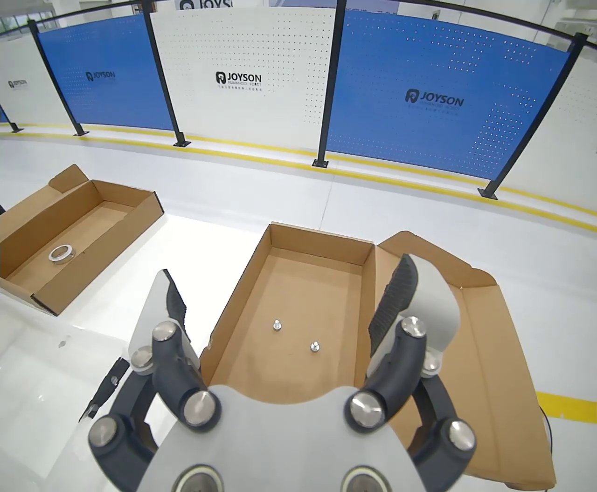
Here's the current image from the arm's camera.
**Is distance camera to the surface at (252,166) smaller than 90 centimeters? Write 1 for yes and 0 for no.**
0

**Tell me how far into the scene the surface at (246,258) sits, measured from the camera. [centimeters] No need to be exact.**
48 centimeters

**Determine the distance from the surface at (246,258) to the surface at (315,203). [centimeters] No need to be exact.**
109 centimeters

